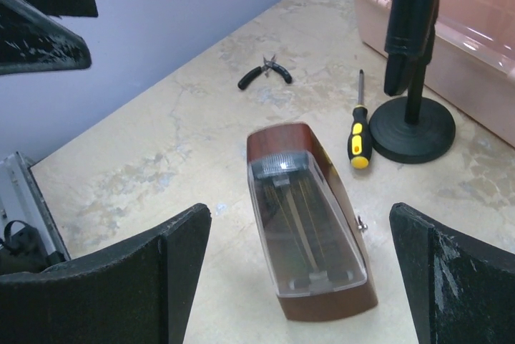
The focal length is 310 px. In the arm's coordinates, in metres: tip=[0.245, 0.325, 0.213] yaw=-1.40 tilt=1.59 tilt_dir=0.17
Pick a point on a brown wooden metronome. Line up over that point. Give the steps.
Brown wooden metronome: pixel (315, 254)
Spot straight below the gripper: (336, 303)
Error right in the image ≈ -0.004 m
Error up in the image ≈ 0.011 m
Image right, in the arm's axes = (cos(yaw), sin(yaw)) = (cos(-1.40), sin(-1.40)) = (0.170, -0.985)
Image up, in the arm's axes = (-sin(yaw), cos(yaw)) = (0.985, 0.170)
Move = error right · image right + error up · image up = -0.004 · (0.170, -0.985) + 0.011 · (0.985, 0.170) = (0.010, 0.006) m
Goal = tip + move = (0.245, 0.325) + (0.010, 0.006) = (0.255, 0.331) m
Length of the move = √(0.010² + 0.006²) = 0.012 m
Lined up already (within 0.02 m)? 0.012 < 0.02, so yes
